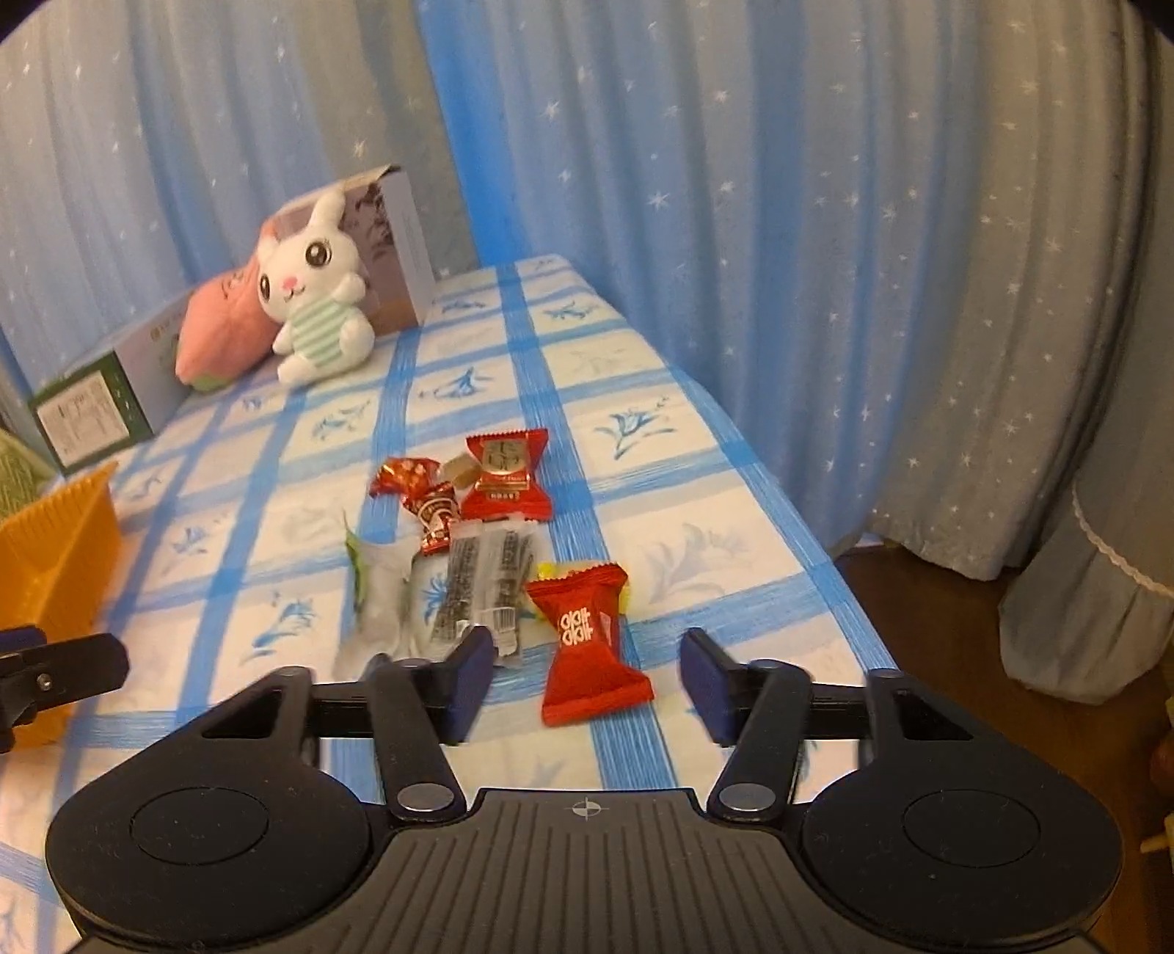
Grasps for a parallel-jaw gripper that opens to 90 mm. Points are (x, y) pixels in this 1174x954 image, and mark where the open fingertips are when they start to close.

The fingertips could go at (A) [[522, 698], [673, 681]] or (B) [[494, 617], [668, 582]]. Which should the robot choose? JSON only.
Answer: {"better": "A", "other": "blocked"}

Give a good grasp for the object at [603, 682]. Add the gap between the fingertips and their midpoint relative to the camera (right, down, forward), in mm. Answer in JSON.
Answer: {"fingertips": [[531, 660], [647, 641]], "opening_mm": 52, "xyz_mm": [2, 63, 237]}

